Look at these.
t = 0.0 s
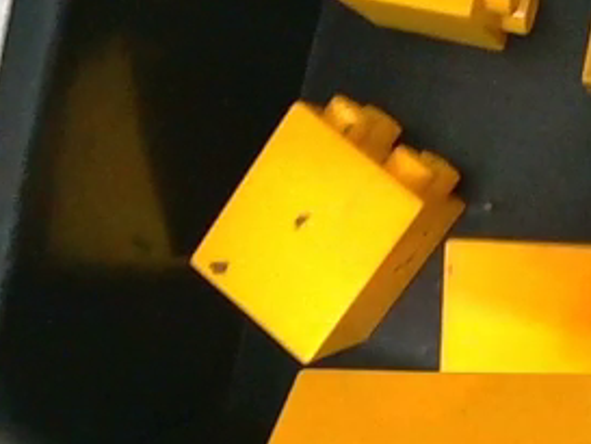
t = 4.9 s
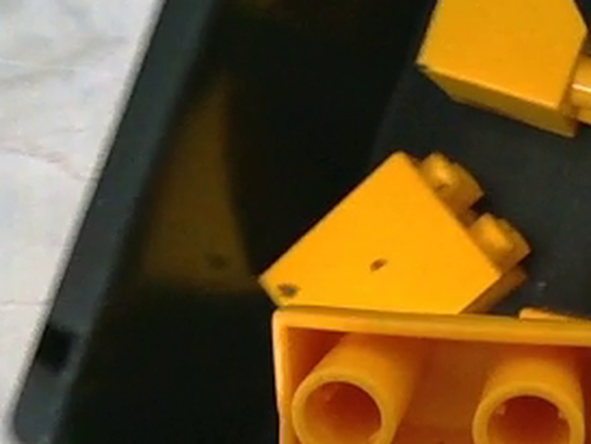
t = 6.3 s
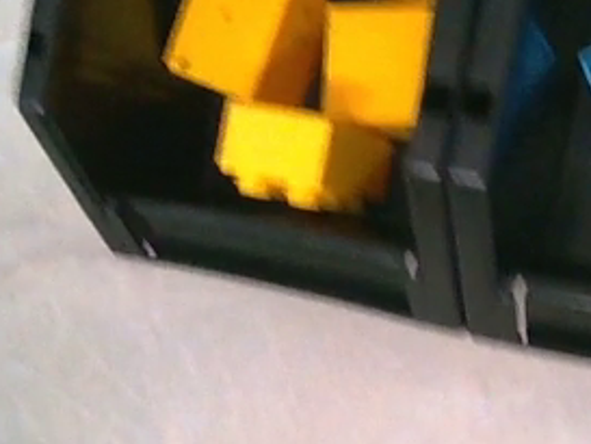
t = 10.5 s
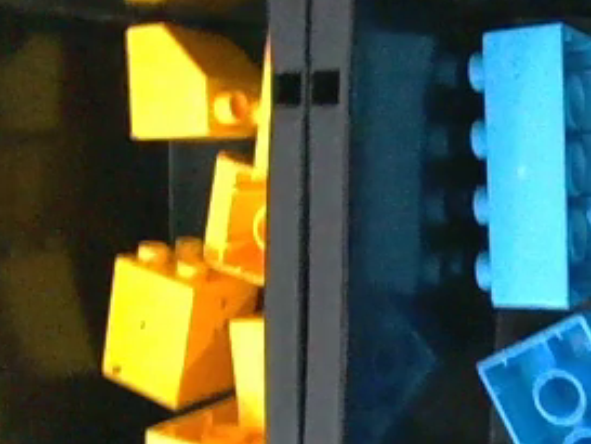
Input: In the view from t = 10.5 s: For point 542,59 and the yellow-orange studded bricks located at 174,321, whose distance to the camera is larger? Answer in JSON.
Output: {"result": "yellow-orange studded bricks located at 174,321"}
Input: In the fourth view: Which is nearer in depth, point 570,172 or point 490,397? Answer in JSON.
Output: {"result": "point 570,172"}
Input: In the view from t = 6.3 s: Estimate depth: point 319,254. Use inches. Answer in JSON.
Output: {"result_in": 9.3}
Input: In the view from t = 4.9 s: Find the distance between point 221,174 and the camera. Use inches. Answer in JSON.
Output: {"result_in": 5.9}
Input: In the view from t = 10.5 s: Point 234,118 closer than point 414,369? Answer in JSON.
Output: {"result": false}
